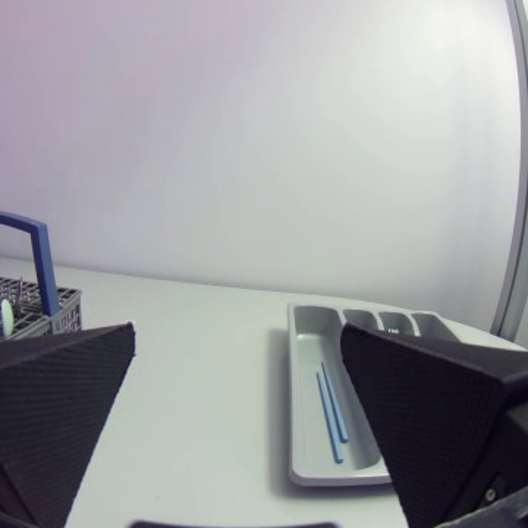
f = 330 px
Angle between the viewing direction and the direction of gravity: 76 degrees
